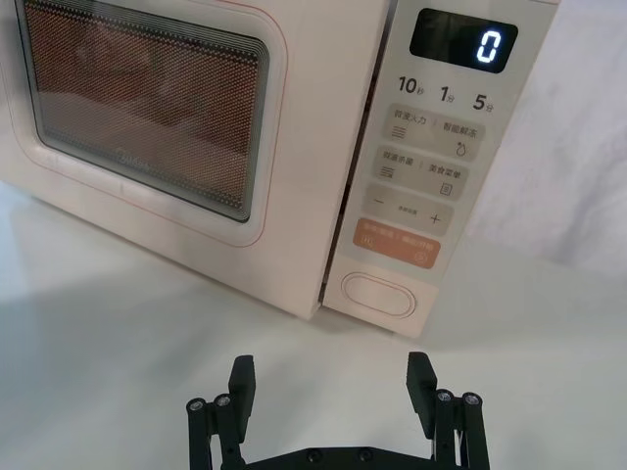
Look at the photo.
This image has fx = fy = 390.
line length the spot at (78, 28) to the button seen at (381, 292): 298 mm
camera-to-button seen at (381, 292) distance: 292 mm
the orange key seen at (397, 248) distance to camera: 273 mm
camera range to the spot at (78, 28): 282 mm
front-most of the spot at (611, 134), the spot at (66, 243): the spot at (66, 243)
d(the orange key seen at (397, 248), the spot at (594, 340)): 254 mm
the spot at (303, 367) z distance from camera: 272 mm
